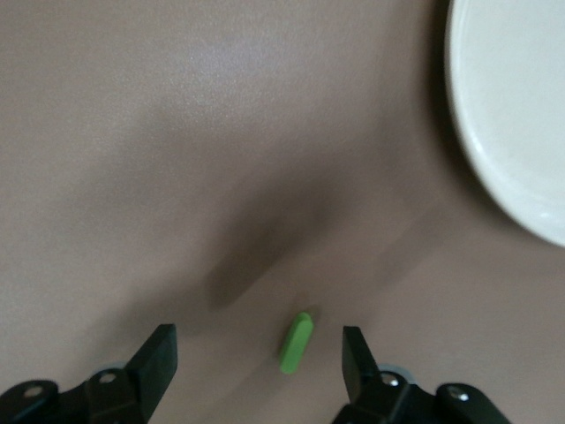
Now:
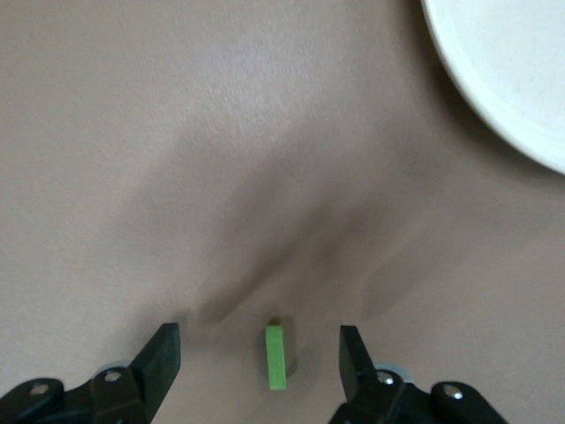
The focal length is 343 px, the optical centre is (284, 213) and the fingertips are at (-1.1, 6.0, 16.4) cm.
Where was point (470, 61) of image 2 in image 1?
[476, 125]
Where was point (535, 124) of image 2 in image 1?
[520, 186]
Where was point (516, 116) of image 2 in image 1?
[507, 177]
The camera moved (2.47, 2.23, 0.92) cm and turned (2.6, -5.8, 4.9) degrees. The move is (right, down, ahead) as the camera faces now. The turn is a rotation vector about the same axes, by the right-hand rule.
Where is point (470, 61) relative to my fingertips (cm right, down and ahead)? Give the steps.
In image 1: (476, 125)
Lens distortion: small
Without the rotation = (476, 125) rotated by (-2.6, 5.8, -4.9) degrees = (513, 118)
Disparity in y = 118 − 61 = 57 px
Pixels from centre = 118 − 213 = -95 px
Depth = (focal length × move down − pixels from centre × move ahead) / disparity = (343 × 2.23 − (-95) × 0.92) / 57 = (764.89 − (-87.4)) / 57 = 852.29 / 57 = 15.0 cm
Right of the camera ≈ 8.3 cm
Down from the camera ≈ -6.7 cm
From the fingertips = (right, down, depth) − fingertips = (8.3, -6.7, 15.0) − (-1.1, 6.0, 16.4) = (9.4, -12.7, -1.4) cm
Would the fingertips close on that exact spot? no
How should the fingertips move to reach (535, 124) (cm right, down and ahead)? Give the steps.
In image 1: (520, 186)
Lens distortion: small
Without the rotation = (520, 186) rotated by (-2.6, 5.8, -4.9) degrees = (571, 177)
Disparity in y = 177 − 124 = 53 px
Pixels from centre = 177 − 213 = -36 px
Depth = (focal length × move down − pixels from centre × move ahead) / disparity = (343 × 2.23 − (-36) × 0.92) / 53 = (764.89 − (-33.12)) / 53 = 798.01 / 53 = 15.1 cm
Right of the camera ≈ 11.2 cm
Down from the camera ≈ -3.9 cm
From the fingertips = (right, down, depth) − fingertips = (11.2, -3.9, 15.1) − (-1.1, 6.0, 16.4) = (12.3, -9.9, -1.3) cm
Would the fingertips close on that exact spot? no
